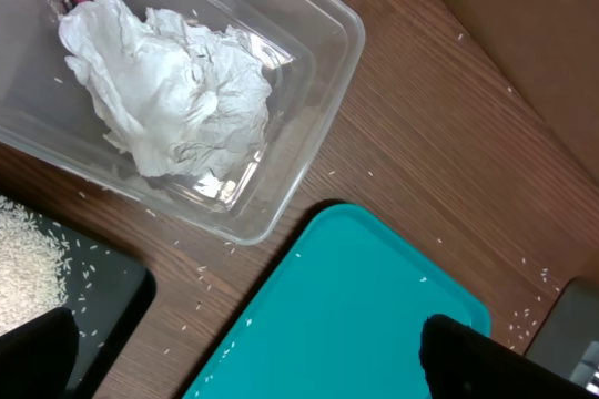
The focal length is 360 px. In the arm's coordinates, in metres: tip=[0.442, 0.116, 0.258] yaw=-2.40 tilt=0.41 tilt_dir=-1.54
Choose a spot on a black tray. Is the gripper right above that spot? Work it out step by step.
Black tray: pixel (120, 293)
Where the gripper would land: (176, 195)
Error right in the picture ≈ -0.054 m
Error up in the picture ≈ -0.093 m
Picture right, in the arm's axes = (cos(yaw), sin(yaw)) = (cos(-2.40), sin(-2.40)) = (-0.737, -0.675)
Picture up, in the arm's axes = (-sin(yaw), cos(yaw)) = (0.675, -0.737)
Move = error right × picture right + error up × picture up = -0.054 × (-0.737, -0.675) + (-0.093) × (0.675, -0.737) = (-0.023, 0.105) m
Target = tip + move = (0.442, 0.116) + (-0.023, 0.105) = (0.419, 0.221) m
Distance to move = √((-0.023)² + 0.105²) = 0.107 m
Lined up (within 0.02 m)? 0.107 ≥ 0.02, so no
